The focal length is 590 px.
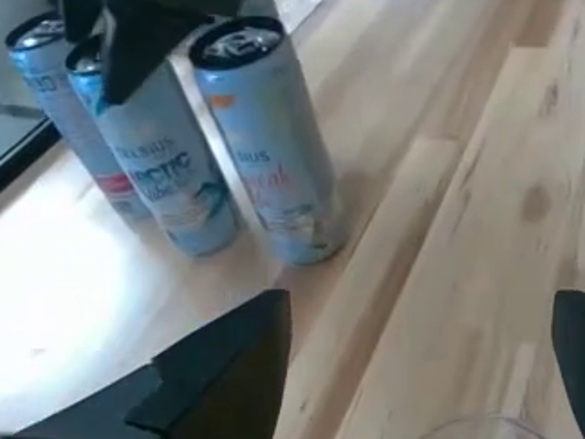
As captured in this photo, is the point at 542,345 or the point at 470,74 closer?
the point at 542,345

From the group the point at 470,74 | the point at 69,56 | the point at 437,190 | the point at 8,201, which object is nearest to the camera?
the point at 69,56

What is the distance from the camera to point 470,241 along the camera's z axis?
14.85 inches

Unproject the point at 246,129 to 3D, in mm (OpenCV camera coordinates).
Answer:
(-24, -51, 334)

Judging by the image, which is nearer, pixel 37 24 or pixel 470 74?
pixel 37 24

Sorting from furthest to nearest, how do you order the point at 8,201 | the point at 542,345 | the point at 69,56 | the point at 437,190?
the point at 8,201 → the point at 437,190 → the point at 69,56 → the point at 542,345

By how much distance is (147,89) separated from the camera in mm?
361

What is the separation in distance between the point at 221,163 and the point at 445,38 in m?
0.254

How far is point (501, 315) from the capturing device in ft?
1.083

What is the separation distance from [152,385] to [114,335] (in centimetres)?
36.3

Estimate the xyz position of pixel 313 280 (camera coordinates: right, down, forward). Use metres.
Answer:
(0.015, 0.041, 0.395)

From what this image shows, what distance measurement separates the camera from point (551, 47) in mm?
506

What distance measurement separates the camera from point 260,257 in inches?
16.74

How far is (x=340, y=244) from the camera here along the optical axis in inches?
16.10

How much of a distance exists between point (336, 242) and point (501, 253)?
111mm

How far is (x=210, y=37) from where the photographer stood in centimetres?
33.8

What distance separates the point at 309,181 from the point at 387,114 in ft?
0.562

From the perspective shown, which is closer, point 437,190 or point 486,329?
point 486,329

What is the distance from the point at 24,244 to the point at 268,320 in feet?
1.575

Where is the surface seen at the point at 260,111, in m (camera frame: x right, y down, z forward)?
(-0.016, -0.059, 0.326)

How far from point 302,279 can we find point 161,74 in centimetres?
15.6

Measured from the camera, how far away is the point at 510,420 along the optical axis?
28.6cm

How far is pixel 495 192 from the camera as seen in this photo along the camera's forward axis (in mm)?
401
